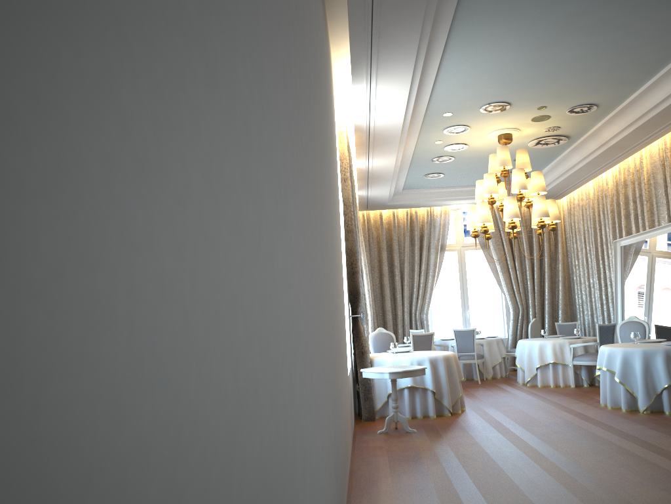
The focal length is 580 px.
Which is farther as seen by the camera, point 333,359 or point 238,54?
point 333,359

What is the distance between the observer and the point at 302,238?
2.16 meters

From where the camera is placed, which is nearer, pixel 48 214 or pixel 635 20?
pixel 48 214

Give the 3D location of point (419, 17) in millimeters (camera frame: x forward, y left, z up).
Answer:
(5247, -754, 2115)

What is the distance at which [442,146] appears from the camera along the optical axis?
1016 cm

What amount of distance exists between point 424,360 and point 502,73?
12.8 ft

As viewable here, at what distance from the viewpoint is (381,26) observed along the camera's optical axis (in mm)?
5380

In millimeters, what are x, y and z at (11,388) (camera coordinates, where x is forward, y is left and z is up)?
(348, 194, -82)

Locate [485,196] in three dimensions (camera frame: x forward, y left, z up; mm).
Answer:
(9346, -2419, 891)

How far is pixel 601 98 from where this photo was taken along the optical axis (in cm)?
822

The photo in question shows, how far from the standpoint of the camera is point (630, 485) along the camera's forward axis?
14.8 feet

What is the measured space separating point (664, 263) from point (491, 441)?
4.98 meters

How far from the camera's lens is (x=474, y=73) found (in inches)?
282

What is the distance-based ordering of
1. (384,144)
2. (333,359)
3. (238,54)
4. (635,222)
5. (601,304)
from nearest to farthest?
(238,54)
(333,359)
(384,144)
(635,222)
(601,304)

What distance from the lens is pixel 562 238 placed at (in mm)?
14157

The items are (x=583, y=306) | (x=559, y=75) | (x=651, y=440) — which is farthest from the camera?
(x=583, y=306)

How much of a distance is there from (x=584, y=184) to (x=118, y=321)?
1348 cm

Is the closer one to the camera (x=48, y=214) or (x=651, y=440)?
(x=48, y=214)

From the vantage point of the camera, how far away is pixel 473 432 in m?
6.82

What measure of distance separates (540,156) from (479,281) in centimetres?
1029

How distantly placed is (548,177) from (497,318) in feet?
30.2

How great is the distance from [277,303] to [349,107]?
303 inches

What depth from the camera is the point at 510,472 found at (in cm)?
504
